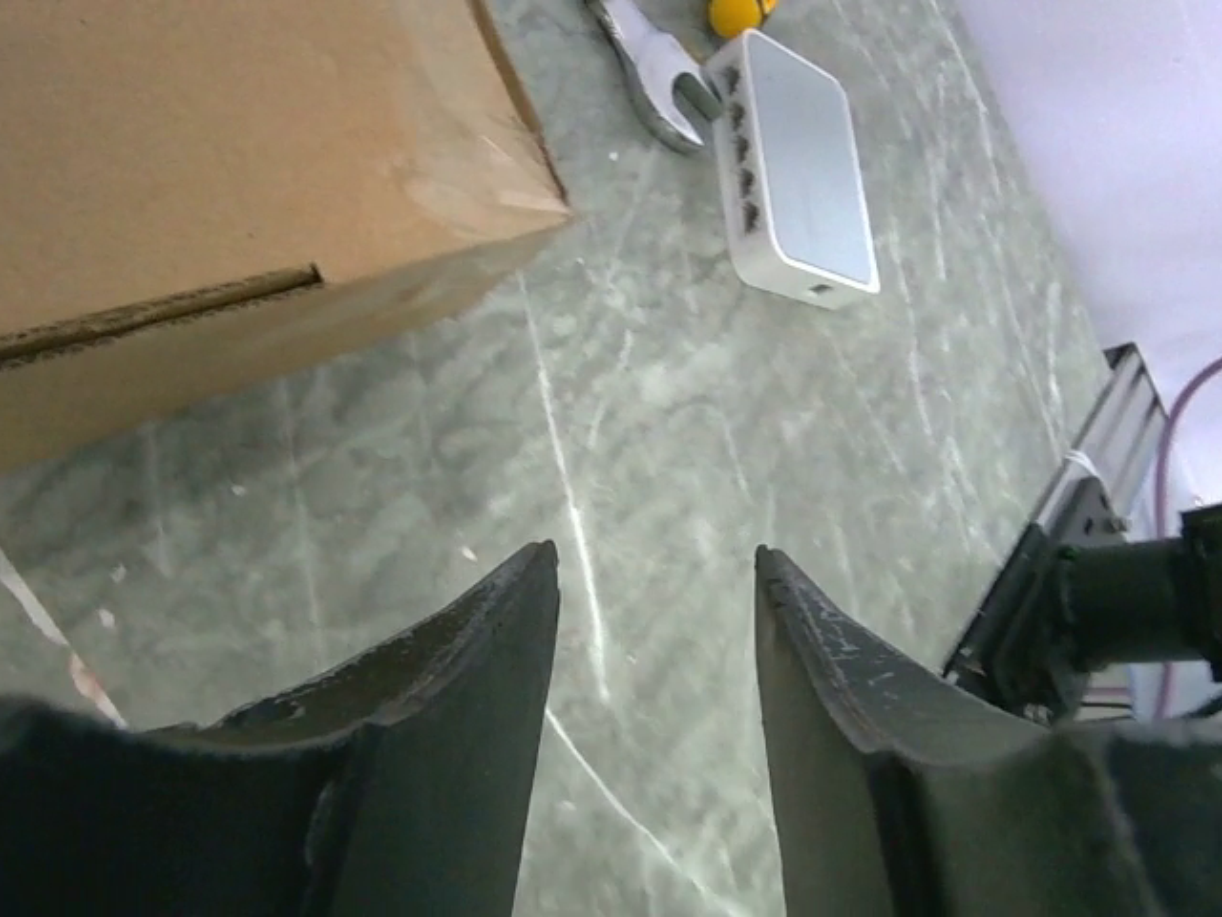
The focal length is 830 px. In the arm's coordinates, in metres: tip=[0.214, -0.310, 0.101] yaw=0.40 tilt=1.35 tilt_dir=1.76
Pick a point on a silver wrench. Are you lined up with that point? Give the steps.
Silver wrench: pixel (665, 77)
Going straight down, the gripper lands at: (428, 622)
Offset right in the picture: about 0.057 m
Offset up in the picture: about 0.209 m
Picture right, in the arm's axes = (cos(yaw), sin(yaw)) = (cos(0.40), sin(0.40)) = (0.921, 0.389)
Picture up, in the arm's axes = (-sin(yaw), cos(yaw)) = (-0.389, 0.921)
Move = offset right * picture right + offset up * picture up = 0.057 * (0.921, 0.389) + 0.209 * (-0.389, 0.921) = (-0.029, 0.215) m
New position = tip + move = (0.214, -0.310) + (-0.029, 0.215) = (0.185, -0.095) m
Length of the move = sqrt((-0.029)^2 + 0.215^2) = 0.217 m
Lined up (within 0.02 m)? 0.217 >= 0.02, so no
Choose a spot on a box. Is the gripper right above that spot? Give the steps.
Box: pixel (216, 186)
Going straight down, the gripper lands at: (428, 622)
Offset right in the picture: about -0.078 m
Offset up in the picture: about 0.052 m
Picture right, in the arm's axes = (cos(yaw), sin(yaw)) = (cos(0.40), sin(0.40)) = (0.921, 0.389)
Picture up, in the arm's axes = (-sin(yaw), cos(yaw)) = (-0.389, 0.921)
Move = offset right * picture right + offset up * picture up = -0.078 * (0.921, 0.389) + 0.052 * (-0.389, 0.921) = (-0.092, 0.018) m
New position = tip + move = (0.214, -0.310) + (-0.092, 0.018) = (0.122, -0.292) m
Length of the move = sqrt((-0.092)^2 + 0.018^2) = 0.094 m
Lined up (within 0.02 m)? 0.094 >= 0.02, so no
